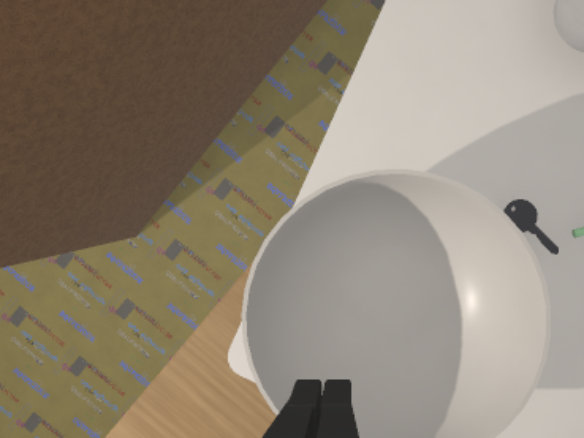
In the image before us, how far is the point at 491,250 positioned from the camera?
1.096ft

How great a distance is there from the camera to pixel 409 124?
0.374m

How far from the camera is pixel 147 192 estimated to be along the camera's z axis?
120.5cm

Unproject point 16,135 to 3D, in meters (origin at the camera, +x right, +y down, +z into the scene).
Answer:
(-0.347, -0.108, 0.694)

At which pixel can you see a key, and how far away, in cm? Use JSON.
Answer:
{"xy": [527, 222], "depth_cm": 36.0}

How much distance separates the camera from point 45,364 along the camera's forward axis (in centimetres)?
144.6

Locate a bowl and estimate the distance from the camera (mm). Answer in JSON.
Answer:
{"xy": [401, 313], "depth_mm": 383}

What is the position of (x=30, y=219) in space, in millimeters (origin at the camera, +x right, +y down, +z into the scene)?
(-417, 0, 878)

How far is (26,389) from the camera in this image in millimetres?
1462

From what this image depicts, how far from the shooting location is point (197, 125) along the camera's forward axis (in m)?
1.148

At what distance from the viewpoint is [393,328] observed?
0.385 m

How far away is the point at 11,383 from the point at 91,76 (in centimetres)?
109.1

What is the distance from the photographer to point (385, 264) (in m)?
0.382
